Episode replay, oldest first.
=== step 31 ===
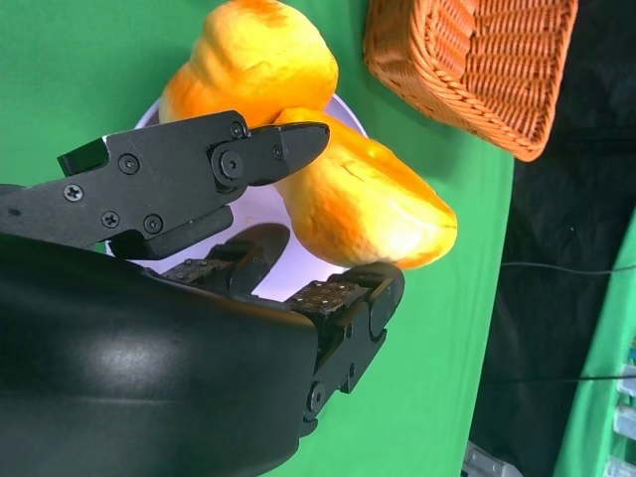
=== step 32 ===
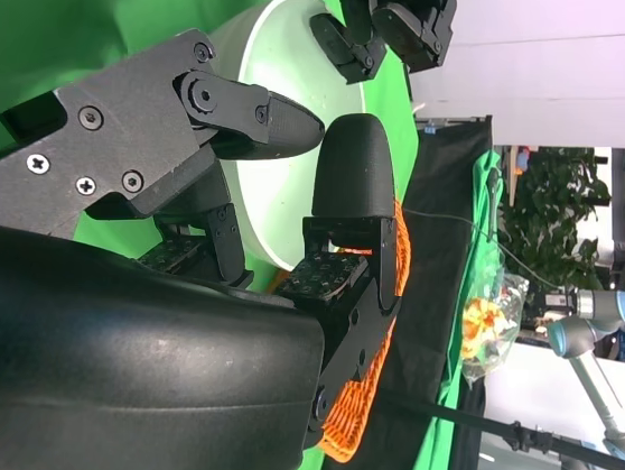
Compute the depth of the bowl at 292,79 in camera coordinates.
About 367 millimeters.

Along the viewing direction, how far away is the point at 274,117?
I'd say 141 millimeters.

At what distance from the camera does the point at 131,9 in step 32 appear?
The point at 131,9 in step 32 sits about 277 millimeters away.

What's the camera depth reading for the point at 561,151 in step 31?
704 millimeters or so.

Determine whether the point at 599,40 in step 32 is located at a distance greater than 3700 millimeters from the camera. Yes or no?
No

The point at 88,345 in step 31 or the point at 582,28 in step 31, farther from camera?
I'd go with the point at 582,28 in step 31.

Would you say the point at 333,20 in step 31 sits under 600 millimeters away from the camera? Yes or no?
Yes

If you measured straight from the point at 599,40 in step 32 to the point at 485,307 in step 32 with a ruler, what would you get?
I get 1907 millimeters.

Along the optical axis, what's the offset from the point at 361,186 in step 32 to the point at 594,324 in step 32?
1016 millimeters more distance.

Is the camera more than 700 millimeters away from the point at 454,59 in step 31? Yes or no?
No

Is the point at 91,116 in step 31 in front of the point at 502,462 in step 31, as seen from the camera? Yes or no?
Yes

